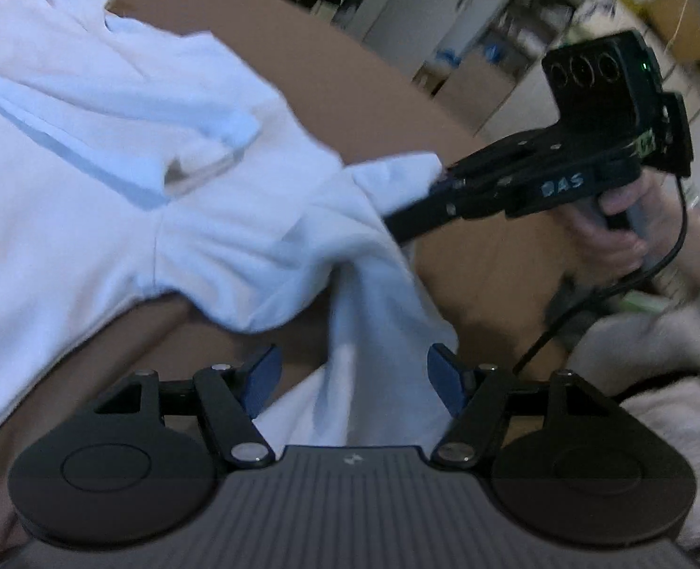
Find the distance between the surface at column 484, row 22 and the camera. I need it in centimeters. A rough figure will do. 247 cm
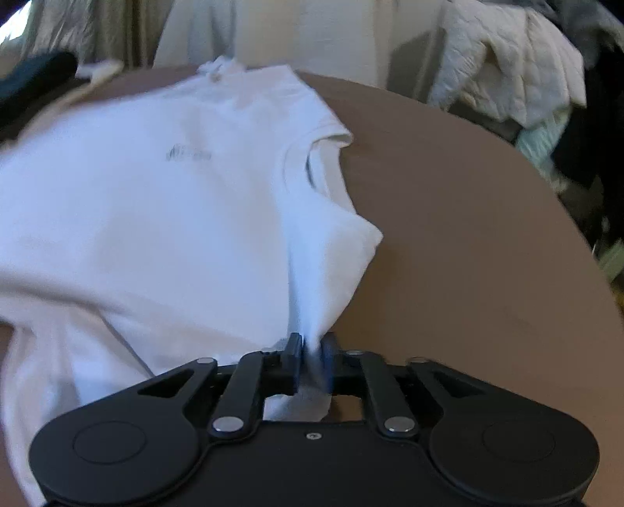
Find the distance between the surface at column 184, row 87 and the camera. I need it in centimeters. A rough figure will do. 40 cm
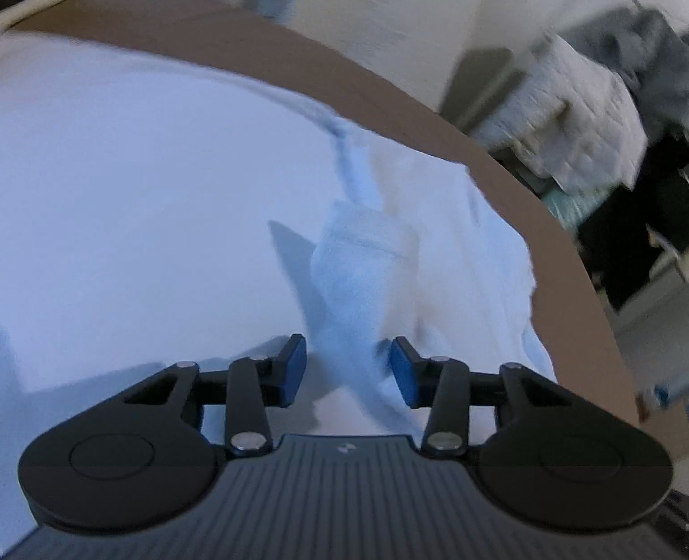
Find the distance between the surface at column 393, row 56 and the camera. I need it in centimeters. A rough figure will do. 60 cm
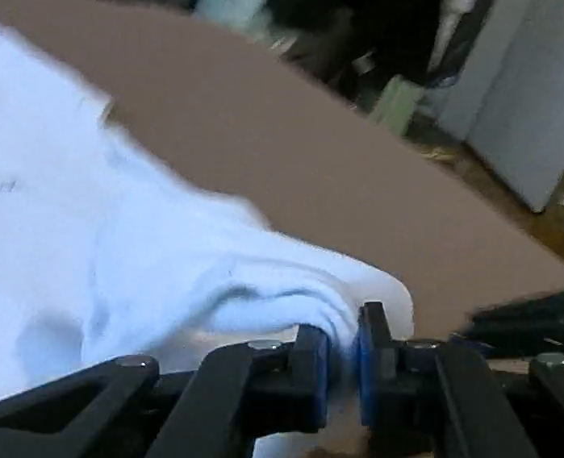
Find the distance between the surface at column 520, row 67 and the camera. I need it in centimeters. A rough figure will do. 317 cm
